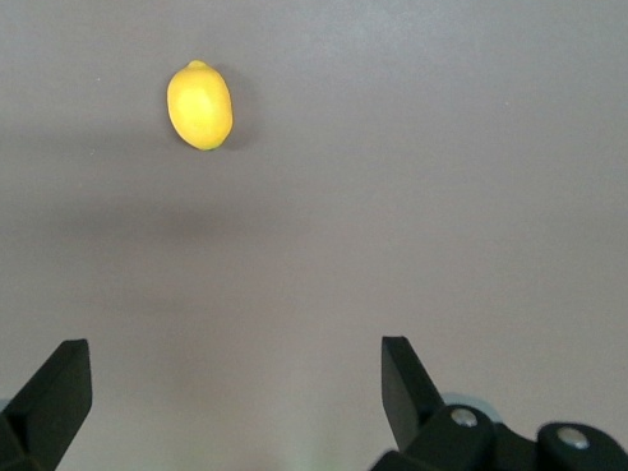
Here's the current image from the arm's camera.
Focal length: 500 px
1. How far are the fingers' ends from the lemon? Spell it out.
Thirty-five centimetres
